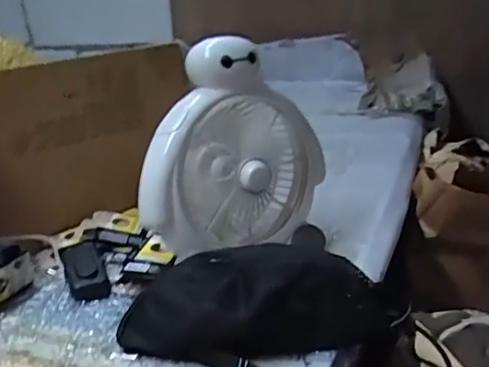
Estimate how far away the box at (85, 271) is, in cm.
74.1
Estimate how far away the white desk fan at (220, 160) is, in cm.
72.1
